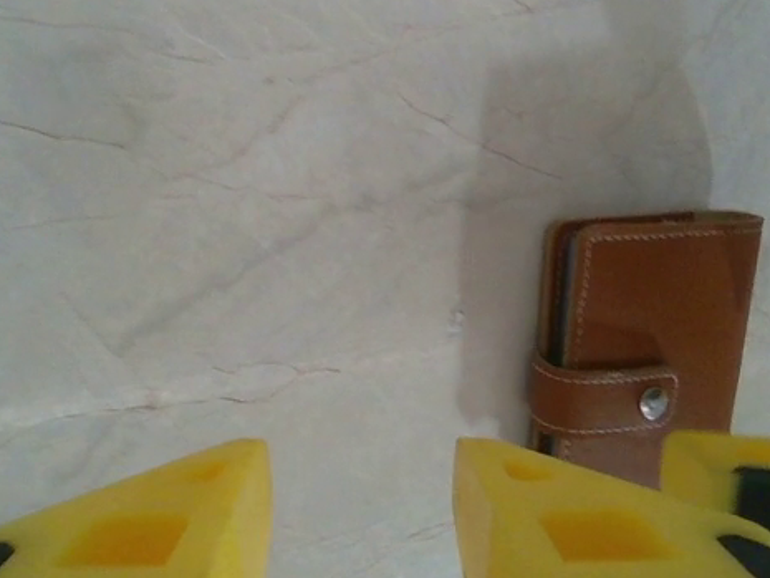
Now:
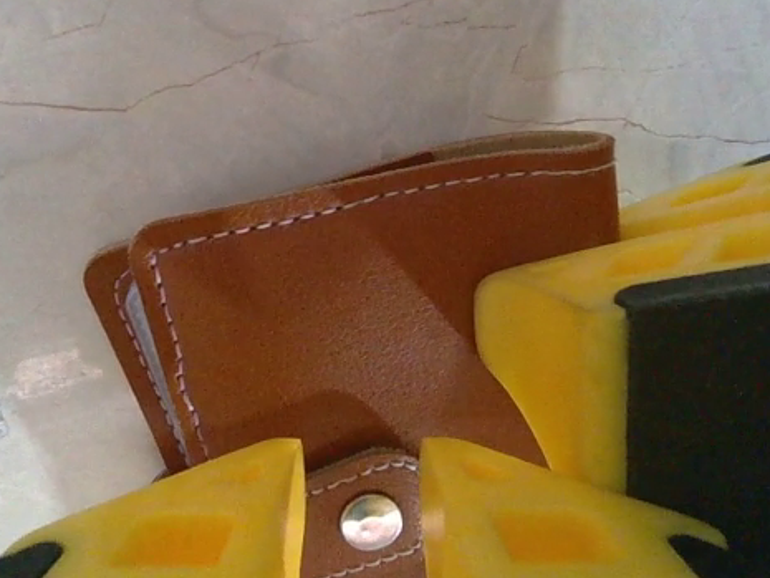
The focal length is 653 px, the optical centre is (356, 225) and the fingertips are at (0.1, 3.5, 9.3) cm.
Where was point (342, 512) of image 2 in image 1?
[642, 394]
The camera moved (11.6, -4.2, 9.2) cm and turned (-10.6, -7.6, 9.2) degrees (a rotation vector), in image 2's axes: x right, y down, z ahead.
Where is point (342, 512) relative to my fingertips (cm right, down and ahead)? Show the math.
Match in image 1: (642, 394)
Lens distortion: small
Without the rotation = (642, 394) rotated by (10.6, 7.6, -9.2) degrees = (759, 221)
Disparity in x = 759 − 342 = 417 px
Pixels from centre = 759 − 356 = 403 px
Depth = (focal length × move right − pixels from centre × move ahead) ÷ disparity = (653 × 11.6 − 403 × 9.2) ÷ 417 = (7574.8 − 3707.6) ÷ 417 = 3867.2 ÷ 417 = 9.3 cm
Right of the camera = (x − centre x) × depth ÷ focal length = (342 − 356) × 9.3 ÷ 653 = -0.2 cm
Down from the camera = (y − centre y) × depth ÷ focal length = (512 − 225) × 9.3 ÷ 653 = 4.1 cm
Offset = (right, down, depth) − fingertips = (-0.2, 4.1, 9.3) − (0.1, 3.5, 9.3) = (-0.3, 0.6, 0.0) cm
If I closed now, would that point be between the fingertips? yes
